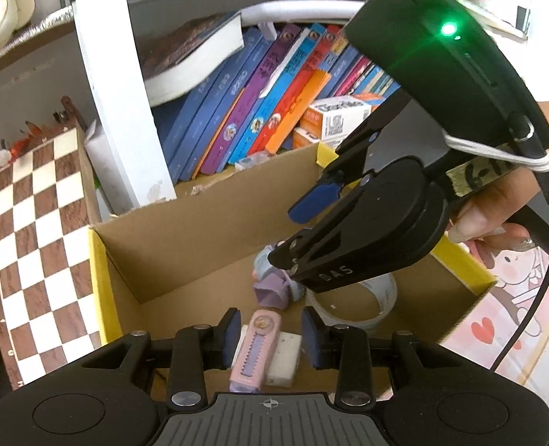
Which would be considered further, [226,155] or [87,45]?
[226,155]

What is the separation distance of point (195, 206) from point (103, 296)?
4.58 inches

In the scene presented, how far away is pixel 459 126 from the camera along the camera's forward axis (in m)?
0.066

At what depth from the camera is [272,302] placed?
26.7cm

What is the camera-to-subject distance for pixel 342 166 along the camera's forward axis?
190 mm

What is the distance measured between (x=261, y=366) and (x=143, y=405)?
0.157m

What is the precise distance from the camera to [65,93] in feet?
1.194

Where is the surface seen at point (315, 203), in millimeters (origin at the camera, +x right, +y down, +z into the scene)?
(30, -15, 212)

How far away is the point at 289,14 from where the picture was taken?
21.4 centimetres

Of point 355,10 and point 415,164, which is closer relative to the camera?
point 415,164

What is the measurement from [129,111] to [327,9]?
0.675ft

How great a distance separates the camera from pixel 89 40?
0.509 feet

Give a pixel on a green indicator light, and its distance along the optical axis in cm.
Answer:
[448, 29], 4.7 cm

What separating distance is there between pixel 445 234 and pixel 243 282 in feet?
0.681

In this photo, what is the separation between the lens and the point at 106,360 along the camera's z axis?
0.236ft

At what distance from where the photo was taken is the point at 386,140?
13.6cm

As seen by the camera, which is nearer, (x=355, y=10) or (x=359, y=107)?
(x=355, y=10)

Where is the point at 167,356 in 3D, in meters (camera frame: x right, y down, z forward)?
(-0.037, 0.045, 0.086)
